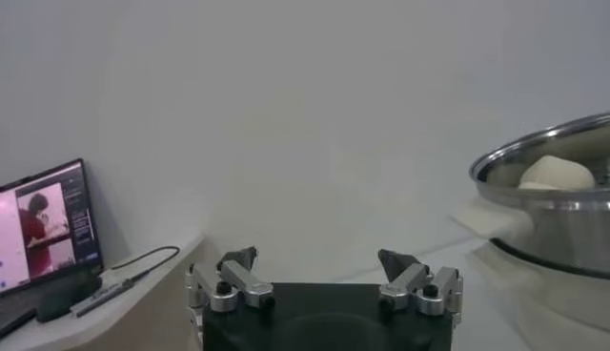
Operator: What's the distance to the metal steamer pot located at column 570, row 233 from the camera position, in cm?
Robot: 25.6 centimeters
